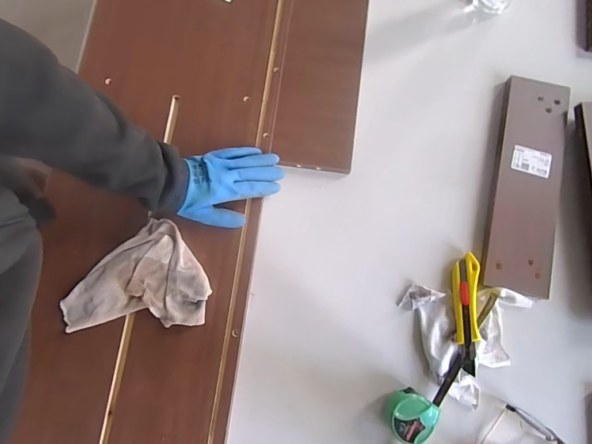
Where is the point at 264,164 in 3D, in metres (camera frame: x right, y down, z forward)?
(-0.048, -0.088, 0.532)

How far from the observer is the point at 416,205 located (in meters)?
0.567

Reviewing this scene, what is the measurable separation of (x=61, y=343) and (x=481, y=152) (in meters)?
0.760

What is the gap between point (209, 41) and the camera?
1.995ft

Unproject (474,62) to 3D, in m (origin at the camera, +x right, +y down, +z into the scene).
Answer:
(0.317, -0.282, 0.616)

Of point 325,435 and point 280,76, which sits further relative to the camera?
point 280,76

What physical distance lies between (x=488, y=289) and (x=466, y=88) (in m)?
0.346

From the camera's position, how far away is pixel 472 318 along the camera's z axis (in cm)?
50.4

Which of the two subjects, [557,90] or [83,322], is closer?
[83,322]

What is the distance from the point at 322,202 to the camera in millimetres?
564

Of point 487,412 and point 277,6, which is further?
point 277,6

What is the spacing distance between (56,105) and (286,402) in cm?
45.6

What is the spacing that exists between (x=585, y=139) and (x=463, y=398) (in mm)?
466

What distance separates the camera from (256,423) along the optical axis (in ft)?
1.571

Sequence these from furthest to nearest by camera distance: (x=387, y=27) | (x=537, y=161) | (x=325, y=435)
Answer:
(x=387, y=27) → (x=537, y=161) → (x=325, y=435)

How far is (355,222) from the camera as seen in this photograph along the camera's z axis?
1.848ft

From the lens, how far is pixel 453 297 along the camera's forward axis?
0.522 meters

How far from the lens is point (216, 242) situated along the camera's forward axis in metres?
0.532

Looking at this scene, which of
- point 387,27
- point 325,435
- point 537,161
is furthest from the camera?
point 387,27

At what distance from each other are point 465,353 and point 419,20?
22.44 inches

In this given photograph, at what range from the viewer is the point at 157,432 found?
0.488 metres

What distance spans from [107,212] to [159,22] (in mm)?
353

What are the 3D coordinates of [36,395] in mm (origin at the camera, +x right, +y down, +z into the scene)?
(-379, 254, 502)
